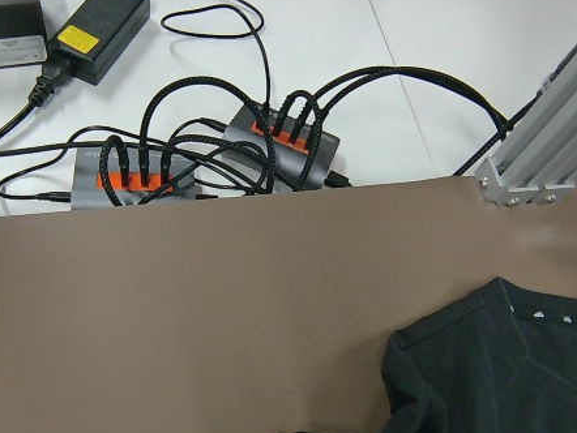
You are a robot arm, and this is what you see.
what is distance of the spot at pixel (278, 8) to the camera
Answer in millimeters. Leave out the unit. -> 666
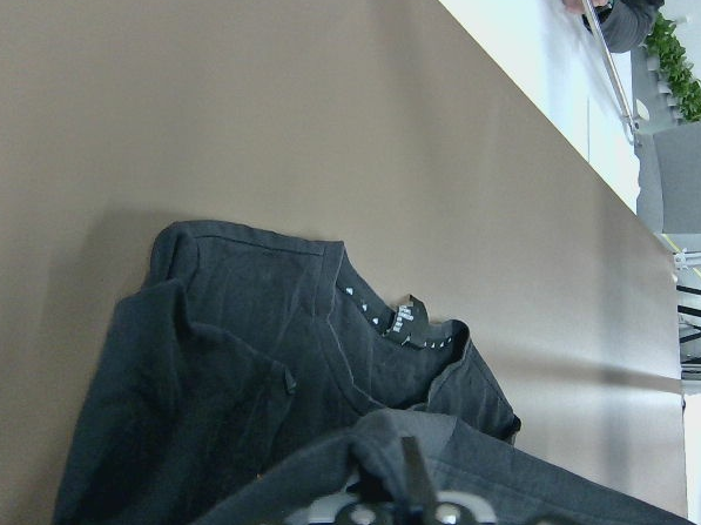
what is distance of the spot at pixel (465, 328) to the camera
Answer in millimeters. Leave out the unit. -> 493
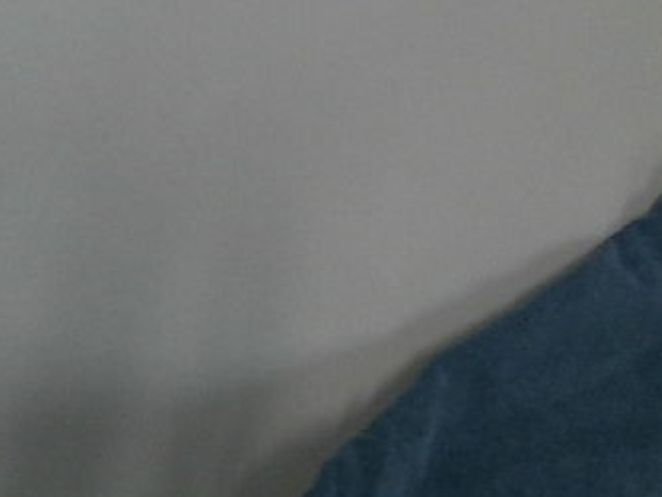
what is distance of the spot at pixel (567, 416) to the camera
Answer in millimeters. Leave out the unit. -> 225
